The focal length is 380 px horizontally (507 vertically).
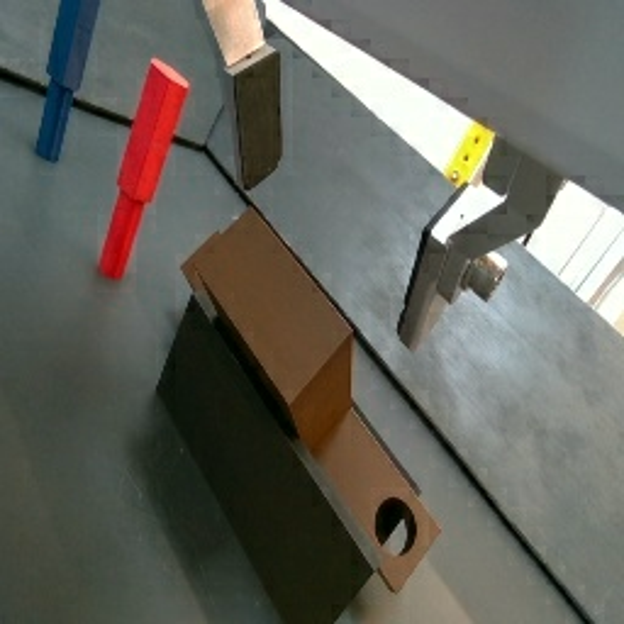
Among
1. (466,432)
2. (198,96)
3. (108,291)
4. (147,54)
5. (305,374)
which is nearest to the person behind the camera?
(305,374)

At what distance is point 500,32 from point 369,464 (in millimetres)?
154

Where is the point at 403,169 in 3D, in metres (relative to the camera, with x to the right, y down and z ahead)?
(0.121, -0.134, 0.469)

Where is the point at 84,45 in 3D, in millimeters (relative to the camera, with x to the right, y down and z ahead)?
(-149, -137, 256)

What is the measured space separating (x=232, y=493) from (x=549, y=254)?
0.482 metres

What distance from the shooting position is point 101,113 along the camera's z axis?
386 mm

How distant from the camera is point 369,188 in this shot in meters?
0.461

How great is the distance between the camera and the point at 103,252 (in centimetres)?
23.2

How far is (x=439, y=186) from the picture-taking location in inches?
17.94

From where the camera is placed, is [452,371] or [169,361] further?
[452,371]

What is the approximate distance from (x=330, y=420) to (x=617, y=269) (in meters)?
0.440

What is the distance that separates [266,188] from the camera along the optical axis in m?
0.469

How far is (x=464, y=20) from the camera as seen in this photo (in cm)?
6.2

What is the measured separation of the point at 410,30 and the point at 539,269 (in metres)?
0.415

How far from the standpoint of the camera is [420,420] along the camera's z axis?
0.360m

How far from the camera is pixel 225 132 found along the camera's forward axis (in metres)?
0.506

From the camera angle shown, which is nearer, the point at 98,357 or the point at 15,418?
the point at 15,418

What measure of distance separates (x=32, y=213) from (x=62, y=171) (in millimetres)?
59

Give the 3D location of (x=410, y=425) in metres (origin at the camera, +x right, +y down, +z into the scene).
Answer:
(0.095, 0.075, 0.343)

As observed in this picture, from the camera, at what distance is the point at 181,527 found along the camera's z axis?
0.160m

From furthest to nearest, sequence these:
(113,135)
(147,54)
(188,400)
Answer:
(147,54)
(113,135)
(188,400)

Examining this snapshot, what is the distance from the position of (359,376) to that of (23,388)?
0.252 m

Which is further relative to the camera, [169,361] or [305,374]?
[169,361]
